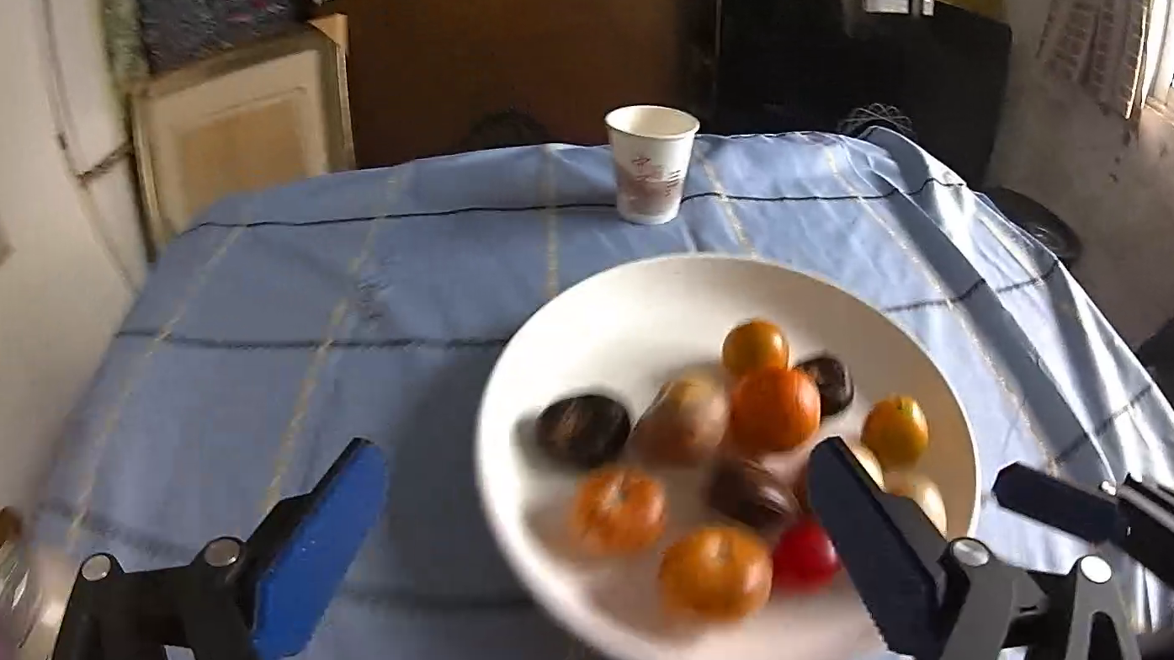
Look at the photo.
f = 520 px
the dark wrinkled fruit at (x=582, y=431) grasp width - 4.3 cm
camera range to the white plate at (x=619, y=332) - 30.7 cm
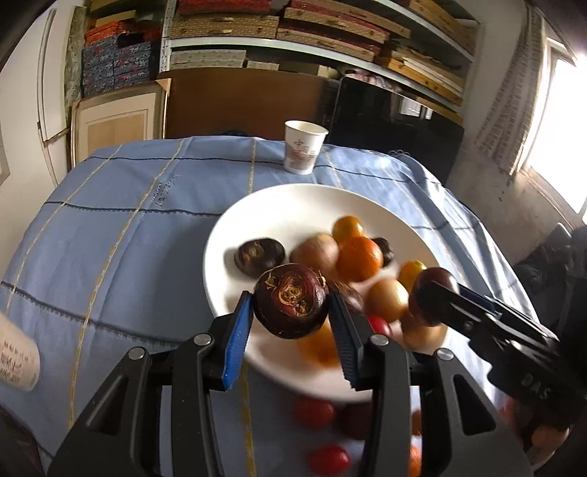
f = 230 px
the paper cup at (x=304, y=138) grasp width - 6.0 cm
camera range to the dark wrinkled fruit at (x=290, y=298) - 11.1 cm
